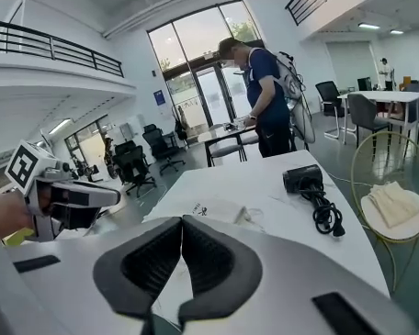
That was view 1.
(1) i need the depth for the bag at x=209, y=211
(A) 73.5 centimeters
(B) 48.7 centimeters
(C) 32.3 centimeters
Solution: B
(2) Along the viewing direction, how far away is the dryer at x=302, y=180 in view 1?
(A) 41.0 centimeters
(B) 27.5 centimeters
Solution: A
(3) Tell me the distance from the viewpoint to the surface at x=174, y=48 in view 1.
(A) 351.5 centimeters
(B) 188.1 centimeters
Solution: A
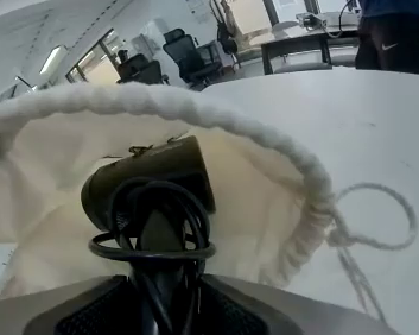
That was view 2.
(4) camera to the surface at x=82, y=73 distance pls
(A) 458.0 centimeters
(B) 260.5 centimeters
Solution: A
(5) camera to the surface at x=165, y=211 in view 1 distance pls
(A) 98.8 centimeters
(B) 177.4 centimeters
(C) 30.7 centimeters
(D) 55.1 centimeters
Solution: D
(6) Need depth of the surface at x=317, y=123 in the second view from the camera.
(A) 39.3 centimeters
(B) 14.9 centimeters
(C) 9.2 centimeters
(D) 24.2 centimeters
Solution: D
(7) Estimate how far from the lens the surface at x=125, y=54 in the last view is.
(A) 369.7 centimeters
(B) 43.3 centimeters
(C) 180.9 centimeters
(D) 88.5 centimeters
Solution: A
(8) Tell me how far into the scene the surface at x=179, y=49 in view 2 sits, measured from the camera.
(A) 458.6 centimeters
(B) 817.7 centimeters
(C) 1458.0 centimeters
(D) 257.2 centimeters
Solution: D
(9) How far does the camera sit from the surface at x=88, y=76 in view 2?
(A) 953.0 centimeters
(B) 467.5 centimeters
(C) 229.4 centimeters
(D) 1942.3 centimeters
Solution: B
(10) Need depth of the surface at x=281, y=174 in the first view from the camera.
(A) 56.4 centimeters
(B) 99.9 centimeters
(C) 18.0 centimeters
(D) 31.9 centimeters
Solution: A
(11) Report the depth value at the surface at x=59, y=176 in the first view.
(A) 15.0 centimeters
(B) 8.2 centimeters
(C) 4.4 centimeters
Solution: A
